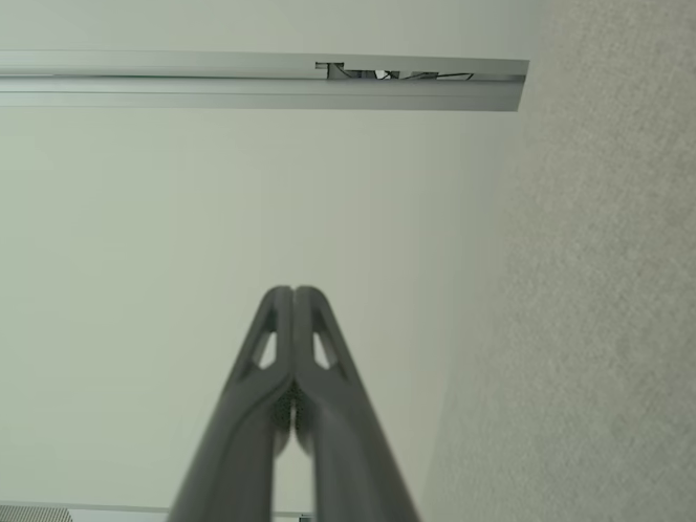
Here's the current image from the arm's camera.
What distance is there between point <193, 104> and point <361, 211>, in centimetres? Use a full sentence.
Taking depth into account, point <193, 104> and point <361, 211> are 27 cm apart.
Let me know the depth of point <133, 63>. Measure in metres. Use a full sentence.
Point <133, 63> is at a depth of 0.61 m.
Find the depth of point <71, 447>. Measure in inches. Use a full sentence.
From where the picture was taken, point <71, 447> is about 40 in away.
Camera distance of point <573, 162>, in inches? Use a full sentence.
The estimated depth of point <573, 162> from the camera is 11 in.
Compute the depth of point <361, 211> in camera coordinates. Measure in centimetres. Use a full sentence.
Relative to the camera, point <361, 211> sits at a depth of 75 cm.
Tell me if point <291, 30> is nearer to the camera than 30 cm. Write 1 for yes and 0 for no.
0
